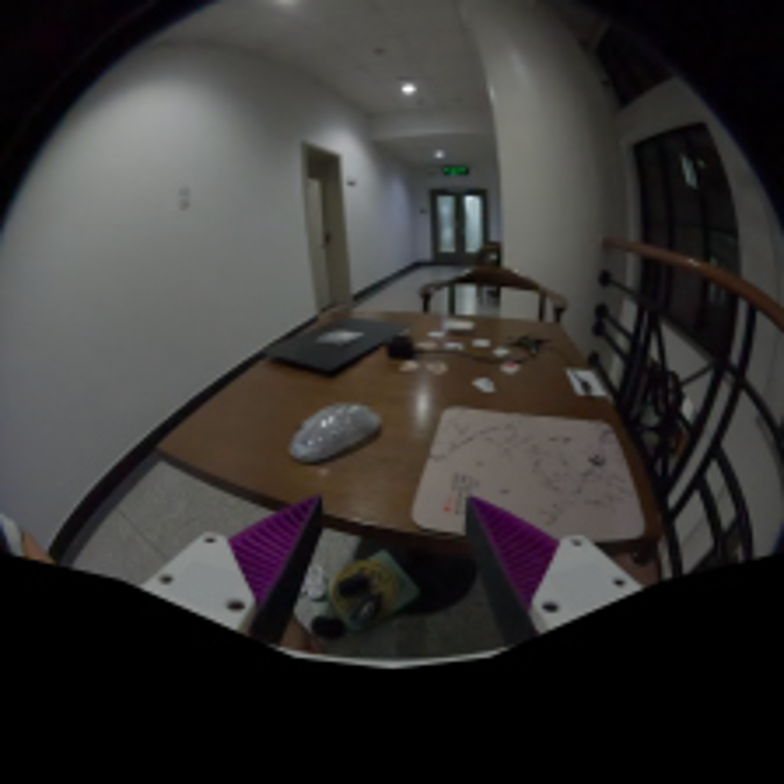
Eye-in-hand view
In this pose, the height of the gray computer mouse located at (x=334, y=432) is 3 centimeters.
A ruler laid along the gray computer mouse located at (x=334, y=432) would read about 11 centimeters.
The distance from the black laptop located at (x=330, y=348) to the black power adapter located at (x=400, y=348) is 16 centimeters.
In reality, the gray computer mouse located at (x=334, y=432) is 6 centimeters wide.
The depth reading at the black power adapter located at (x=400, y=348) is 61 centimeters.
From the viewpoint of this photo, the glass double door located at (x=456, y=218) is 604 centimeters away.
